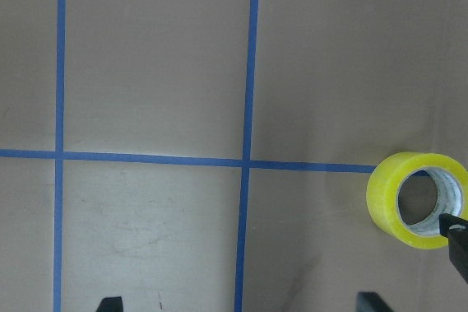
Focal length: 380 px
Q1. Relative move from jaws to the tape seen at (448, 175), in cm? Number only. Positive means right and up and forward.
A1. 26.8, 1.9, 28.3

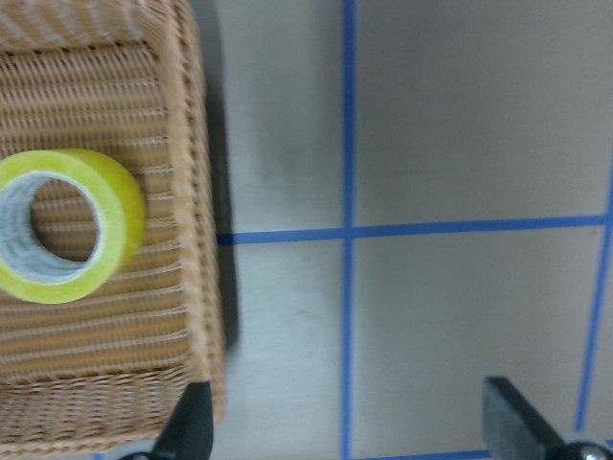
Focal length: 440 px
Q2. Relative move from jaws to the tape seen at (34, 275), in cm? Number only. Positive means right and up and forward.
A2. -21.5, 0.7, 16.8

